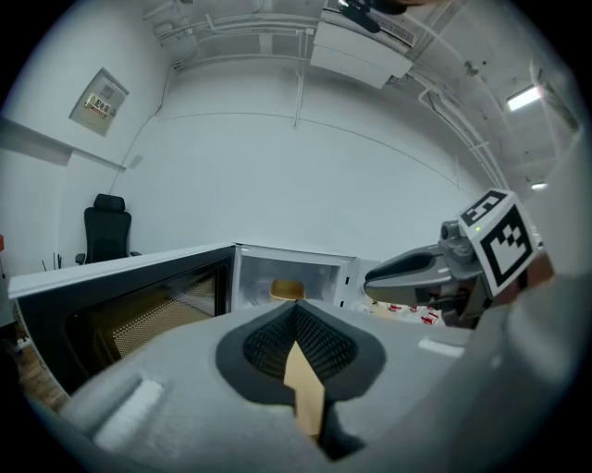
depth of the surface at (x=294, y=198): 1.170 m
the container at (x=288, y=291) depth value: 0.543 m
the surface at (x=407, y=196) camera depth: 1.292 m
